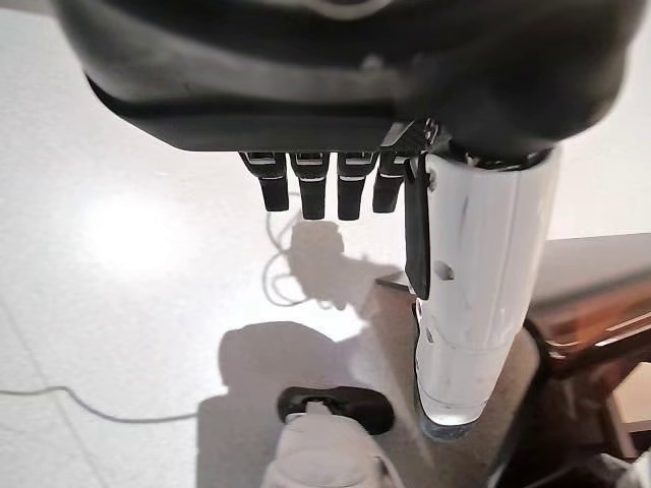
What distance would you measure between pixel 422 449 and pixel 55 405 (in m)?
0.58

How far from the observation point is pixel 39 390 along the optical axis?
1.672 ft

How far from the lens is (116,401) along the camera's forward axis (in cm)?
51.6

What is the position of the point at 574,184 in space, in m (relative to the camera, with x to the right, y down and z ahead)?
(0.492, -0.115, 0.676)

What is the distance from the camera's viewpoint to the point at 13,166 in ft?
1.88

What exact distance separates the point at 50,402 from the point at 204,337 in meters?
0.25

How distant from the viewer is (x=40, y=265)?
1.789ft

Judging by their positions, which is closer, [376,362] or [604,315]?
[604,315]

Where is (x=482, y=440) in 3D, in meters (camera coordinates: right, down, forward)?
(0.246, 0.334, 0.549)

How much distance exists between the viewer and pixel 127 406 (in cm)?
51.5

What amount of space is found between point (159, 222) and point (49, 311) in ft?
0.72

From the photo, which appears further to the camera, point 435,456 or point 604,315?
point 435,456

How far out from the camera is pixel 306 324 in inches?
22.23

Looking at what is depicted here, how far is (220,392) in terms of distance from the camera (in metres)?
0.53

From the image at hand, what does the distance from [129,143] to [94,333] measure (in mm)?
333

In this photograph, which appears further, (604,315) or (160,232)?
(160,232)

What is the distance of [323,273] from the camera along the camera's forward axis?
0.59 m

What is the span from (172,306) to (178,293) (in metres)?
0.02

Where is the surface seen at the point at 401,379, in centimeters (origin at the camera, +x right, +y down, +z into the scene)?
(11.3, 23.6, 55.9)

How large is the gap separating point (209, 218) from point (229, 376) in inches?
10.63

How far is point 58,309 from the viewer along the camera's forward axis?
0.54 m
